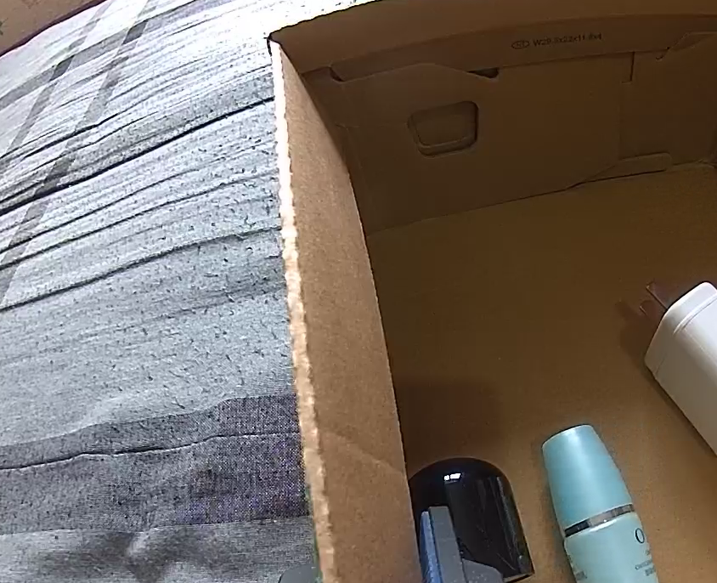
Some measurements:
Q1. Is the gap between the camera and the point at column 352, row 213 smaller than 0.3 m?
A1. yes

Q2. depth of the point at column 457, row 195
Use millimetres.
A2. 243 mm

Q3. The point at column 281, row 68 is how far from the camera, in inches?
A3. 6 in

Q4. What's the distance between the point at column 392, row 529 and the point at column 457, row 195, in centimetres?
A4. 18 cm

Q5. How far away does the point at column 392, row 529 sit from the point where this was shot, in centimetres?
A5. 9 cm

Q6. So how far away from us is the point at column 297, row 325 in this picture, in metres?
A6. 0.09 m

